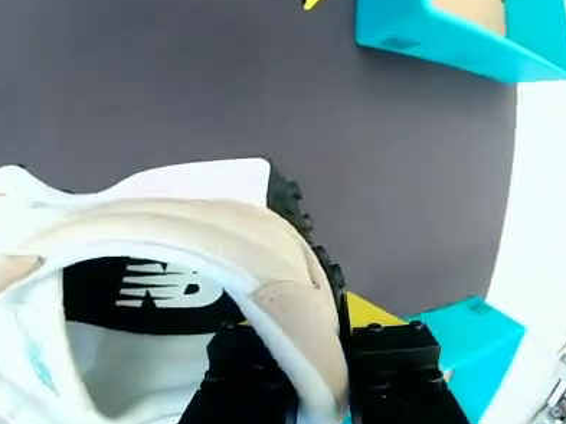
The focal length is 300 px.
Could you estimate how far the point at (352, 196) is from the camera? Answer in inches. 14.9 in
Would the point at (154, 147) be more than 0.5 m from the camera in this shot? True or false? False
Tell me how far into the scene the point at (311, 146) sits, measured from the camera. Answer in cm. 35.0 cm
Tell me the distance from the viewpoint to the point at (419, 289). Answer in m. 0.448 m
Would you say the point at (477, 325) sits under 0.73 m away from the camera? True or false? True
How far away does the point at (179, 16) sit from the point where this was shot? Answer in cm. 27.8 cm
